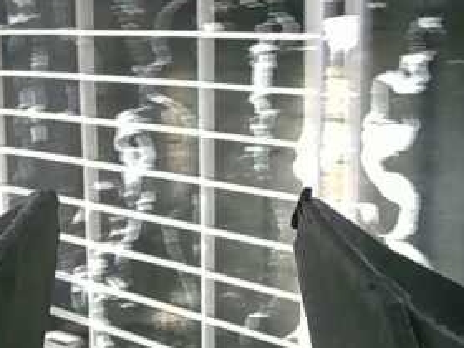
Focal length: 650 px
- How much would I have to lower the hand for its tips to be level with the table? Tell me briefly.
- The drop is 21.9 cm.
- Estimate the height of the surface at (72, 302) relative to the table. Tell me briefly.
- It's 0.0 cm up.
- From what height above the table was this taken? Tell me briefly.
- It's 33.8 cm up.
